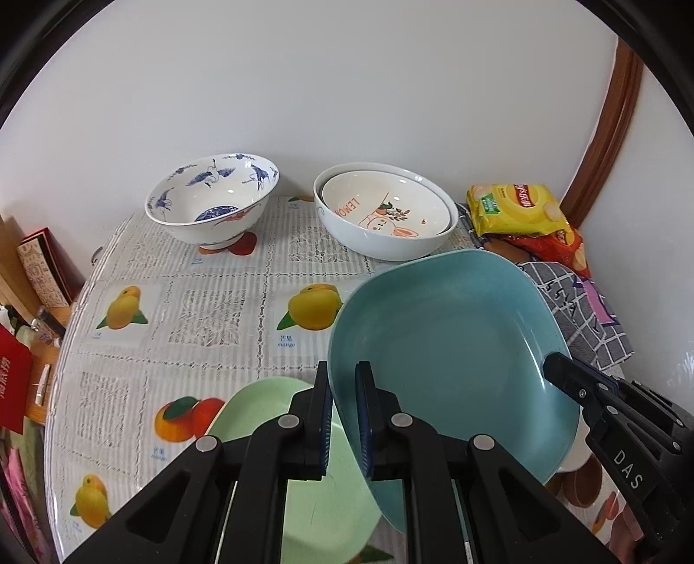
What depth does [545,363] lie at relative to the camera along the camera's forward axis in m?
0.132

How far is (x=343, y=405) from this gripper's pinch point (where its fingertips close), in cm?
2.4

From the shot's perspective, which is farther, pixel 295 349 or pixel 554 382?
pixel 295 349

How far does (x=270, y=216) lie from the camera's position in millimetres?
378

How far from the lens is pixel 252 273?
0.305 metres

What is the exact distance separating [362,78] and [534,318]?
375mm

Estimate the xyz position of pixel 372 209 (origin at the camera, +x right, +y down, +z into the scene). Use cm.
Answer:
(4.6, -14.1, 39.2)

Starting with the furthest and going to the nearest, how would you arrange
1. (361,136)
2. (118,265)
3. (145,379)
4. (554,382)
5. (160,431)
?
(361,136) → (118,265) → (145,379) → (160,431) → (554,382)

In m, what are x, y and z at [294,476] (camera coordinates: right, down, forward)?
(-0.014, 0.051, 0.066)

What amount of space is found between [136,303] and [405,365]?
1.025ft

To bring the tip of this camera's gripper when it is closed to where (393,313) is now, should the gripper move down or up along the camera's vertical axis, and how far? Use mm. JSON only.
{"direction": "up", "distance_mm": 28}

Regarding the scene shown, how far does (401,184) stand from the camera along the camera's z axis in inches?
15.29

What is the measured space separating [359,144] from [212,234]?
0.874ft

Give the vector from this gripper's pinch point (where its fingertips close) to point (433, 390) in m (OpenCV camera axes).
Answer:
(0.049, 0.013, 0.001)

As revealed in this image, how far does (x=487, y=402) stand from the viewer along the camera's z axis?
131 millimetres

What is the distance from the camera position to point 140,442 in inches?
6.71

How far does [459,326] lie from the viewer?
0.483 ft

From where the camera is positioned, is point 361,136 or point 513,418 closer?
point 513,418

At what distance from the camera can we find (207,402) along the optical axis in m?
0.210

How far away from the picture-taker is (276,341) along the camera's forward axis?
25.6 centimetres

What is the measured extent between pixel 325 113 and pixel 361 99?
0.189 ft

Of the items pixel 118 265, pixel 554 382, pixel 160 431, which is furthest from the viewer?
pixel 118 265

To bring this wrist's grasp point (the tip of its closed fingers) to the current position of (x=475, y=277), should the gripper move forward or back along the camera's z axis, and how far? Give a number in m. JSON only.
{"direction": "forward", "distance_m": 0.022}

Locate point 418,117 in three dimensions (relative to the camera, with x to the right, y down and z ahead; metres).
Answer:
(0.121, -0.294, 0.338)

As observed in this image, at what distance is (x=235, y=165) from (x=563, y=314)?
0.498m

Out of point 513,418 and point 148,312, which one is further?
point 148,312

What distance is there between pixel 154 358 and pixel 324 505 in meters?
0.216
